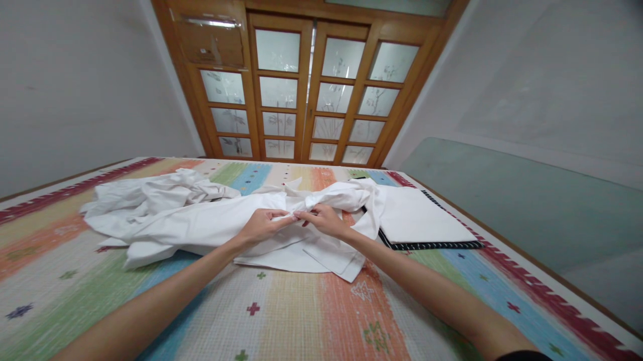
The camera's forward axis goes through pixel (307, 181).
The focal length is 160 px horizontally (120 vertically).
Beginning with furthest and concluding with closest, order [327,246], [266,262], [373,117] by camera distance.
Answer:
[373,117]
[327,246]
[266,262]

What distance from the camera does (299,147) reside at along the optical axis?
222.0cm

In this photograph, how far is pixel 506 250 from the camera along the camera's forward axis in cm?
43.6

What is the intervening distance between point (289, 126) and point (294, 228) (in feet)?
6.413

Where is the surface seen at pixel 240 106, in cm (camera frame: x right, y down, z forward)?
(-79.0, -117.2, 183.4)

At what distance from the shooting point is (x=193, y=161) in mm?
800

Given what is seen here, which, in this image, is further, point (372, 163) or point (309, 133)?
point (372, 163)

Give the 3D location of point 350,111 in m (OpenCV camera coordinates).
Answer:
(0.524, -1.138, 1.912)

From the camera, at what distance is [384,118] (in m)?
1.944

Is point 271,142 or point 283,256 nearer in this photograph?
point 283,256

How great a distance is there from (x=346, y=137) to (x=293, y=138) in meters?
0.721

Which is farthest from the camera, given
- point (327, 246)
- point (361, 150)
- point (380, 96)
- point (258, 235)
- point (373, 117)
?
point (361, 150)

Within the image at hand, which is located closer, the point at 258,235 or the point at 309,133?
the point at 258,235

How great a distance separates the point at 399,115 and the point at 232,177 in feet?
7.117

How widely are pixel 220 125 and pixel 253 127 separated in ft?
1.357

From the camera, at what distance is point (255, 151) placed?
7.530 ft

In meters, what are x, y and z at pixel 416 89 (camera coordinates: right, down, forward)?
(1.187, -1.324, 1.697)

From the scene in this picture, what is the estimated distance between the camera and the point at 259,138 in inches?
83.52

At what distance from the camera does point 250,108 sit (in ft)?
5.947

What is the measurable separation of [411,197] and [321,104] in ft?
6.010

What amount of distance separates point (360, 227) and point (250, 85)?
6.767ft

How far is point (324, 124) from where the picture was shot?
6.599ft

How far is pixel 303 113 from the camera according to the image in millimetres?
1874
